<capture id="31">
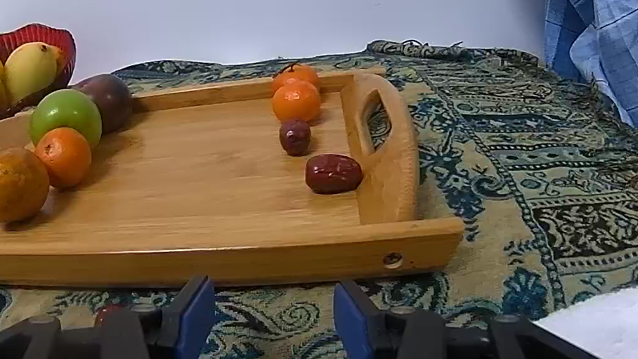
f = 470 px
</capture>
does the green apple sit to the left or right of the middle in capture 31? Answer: Left.
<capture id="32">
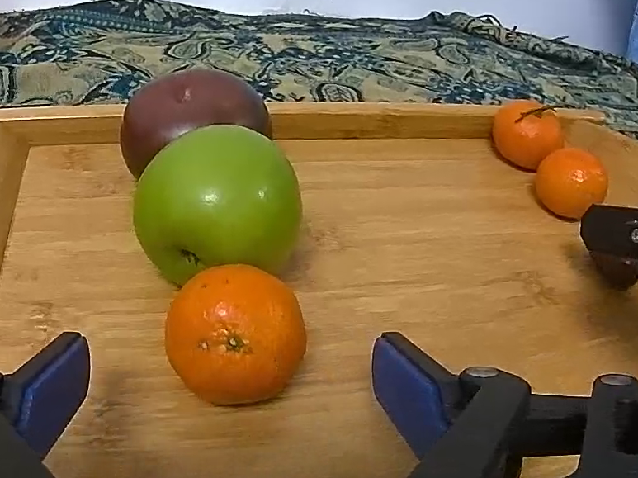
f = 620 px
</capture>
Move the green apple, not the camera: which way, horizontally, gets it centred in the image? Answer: Right.
